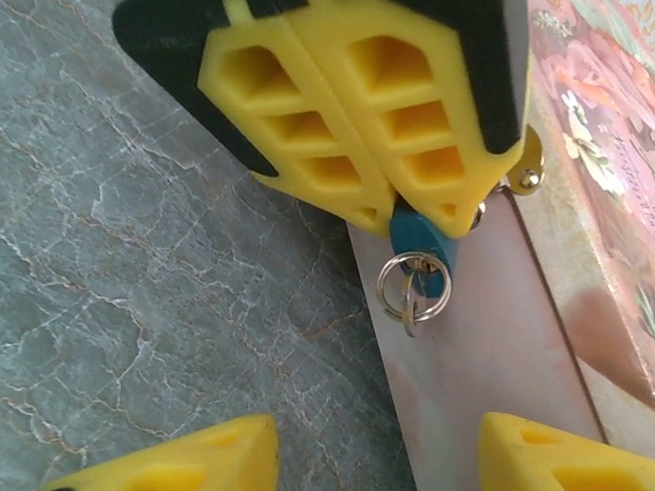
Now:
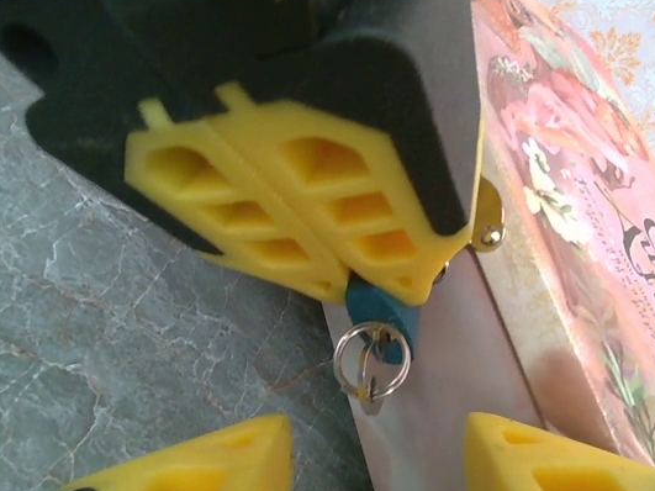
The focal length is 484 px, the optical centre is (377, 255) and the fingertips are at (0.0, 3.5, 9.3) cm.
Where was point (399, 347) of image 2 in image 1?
[440, 276]
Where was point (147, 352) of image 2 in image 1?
[186, 292]
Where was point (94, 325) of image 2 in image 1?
[137, 263]
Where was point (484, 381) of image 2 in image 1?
[517, 320]
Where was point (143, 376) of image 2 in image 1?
[183, 315]
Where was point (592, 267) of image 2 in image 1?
[627, 217]
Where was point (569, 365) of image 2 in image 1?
[603, 302]
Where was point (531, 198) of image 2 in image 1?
[569, 144]
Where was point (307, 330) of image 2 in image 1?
[338, 282]
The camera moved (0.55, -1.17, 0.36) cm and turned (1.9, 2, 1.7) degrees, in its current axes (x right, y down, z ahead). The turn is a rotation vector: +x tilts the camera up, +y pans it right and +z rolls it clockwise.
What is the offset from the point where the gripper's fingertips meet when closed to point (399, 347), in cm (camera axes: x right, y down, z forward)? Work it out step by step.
In image 1: (440, 276)
Lens distortion: small
Without the rotation = (440, 276) rotated by (-1.9, -2, -1.7) degrees = (424, 290)
Shift in y = 290 - 347 = -57 px
Pixels from centre = 290 - 255 = 35 px
Depth = (focal length × move down - pixels from centre × move ahead) / shift = (484 × (-1.17) - 35 × 0.36) / (-57) = (-566.28 - 12.6) / (-57) = -578.88 / (-57) = 10.2 cm
Right of the camera = (x - centre x) × depth / focal length = (399 - 377) × 10.2 / 484 = 0.5 cm
Down from the camera = (y - centre y) × depth / focal length = (347 - 255) × 10.2 / 484 = 1.9 cm
From the fingertips = (right, down, depth) - fingertips = (0.5, 1.9, 10.2) - (0.0, 3.5, 9.3) = (0.5, -1.6, 0.9) cm
If I closed now, would that point be between the fingertips? maybe
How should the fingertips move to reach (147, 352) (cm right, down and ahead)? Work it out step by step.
In image 1: (186, 292)
Lens distortion: small
Without the rotation = (186, 292) rotated by (-1.9, -2, -1.7) degrees = (167, 315)
Shift in y = 315 - 352 = -37 px
Pixels from centre = 315 - 255 = 60 px
Depth = (focal length × move down - pixels from centre × move ahead) / shift = (484 × (-1.17) - 60 × 0.36) / (-37) = (-566.28 - 21.6) / (-37) = -587.88 / (-37) = 15.9 cm
Right of the camera = (x - centre x) × depth / focal length = (147 - 377) × 15.9 / 484 = -7.6 cm
Down from the camera = (y - centre y) × depth / focal length = (352 - 255) × 15.9 / 484 = 3.2 cm
From the fingertips = (right, down, depth) - fingertips = (-7.6, 3.2, 15.9) - (0.0, 3.5, 9.3) = (-7.6, -0.3, 6.6) cm
If I closed now, would that point be between the fingertips? no
